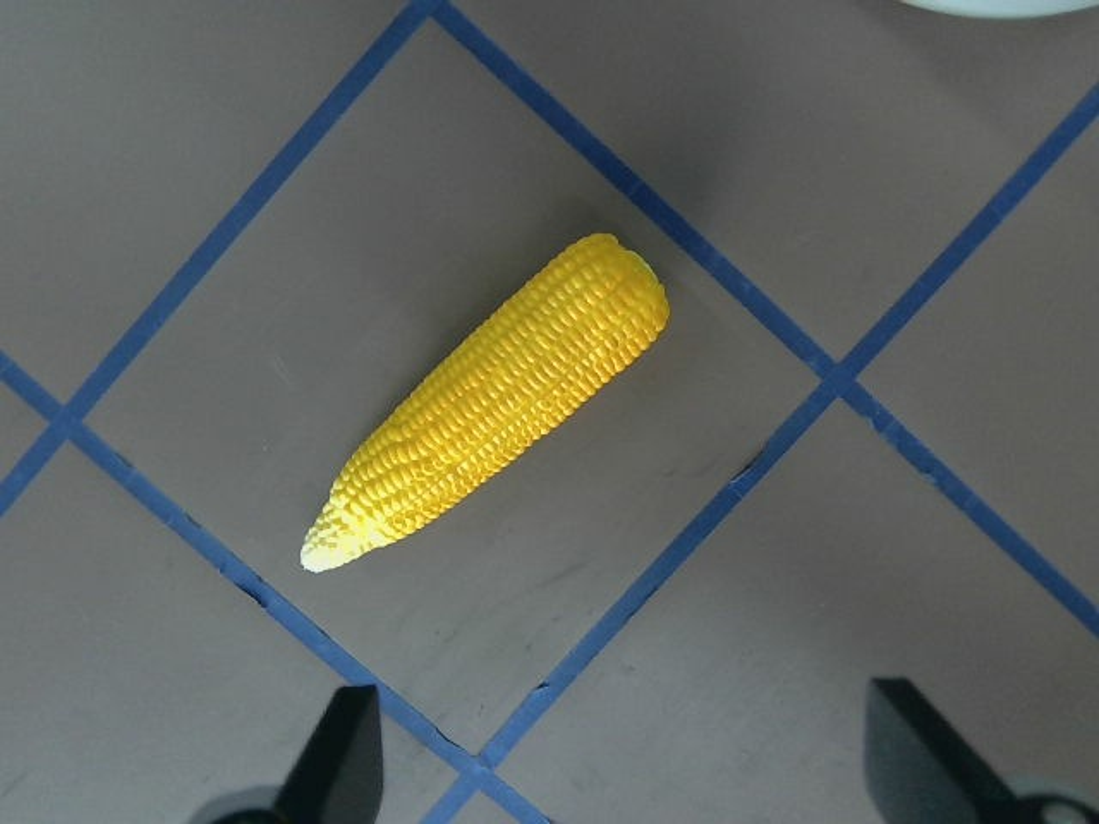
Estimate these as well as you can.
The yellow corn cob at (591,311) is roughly 1.9 inches across.
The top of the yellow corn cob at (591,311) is 1.8 inches above the work surface.
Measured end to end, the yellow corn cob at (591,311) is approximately 7.2 inches.
